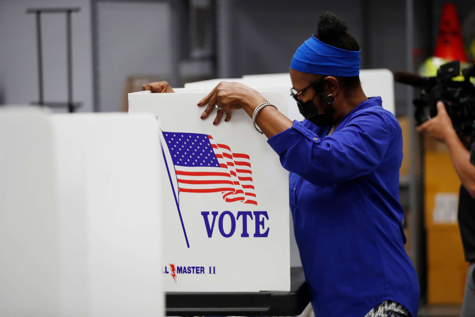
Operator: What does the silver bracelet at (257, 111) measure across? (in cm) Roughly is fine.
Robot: 6
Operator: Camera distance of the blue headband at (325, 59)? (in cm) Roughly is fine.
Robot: 213
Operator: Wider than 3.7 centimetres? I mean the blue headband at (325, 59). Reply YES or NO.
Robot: YES
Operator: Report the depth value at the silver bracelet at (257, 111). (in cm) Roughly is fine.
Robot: 198
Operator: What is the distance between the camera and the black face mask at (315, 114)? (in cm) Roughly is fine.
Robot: 222
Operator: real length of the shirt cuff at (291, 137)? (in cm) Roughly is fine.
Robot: 12
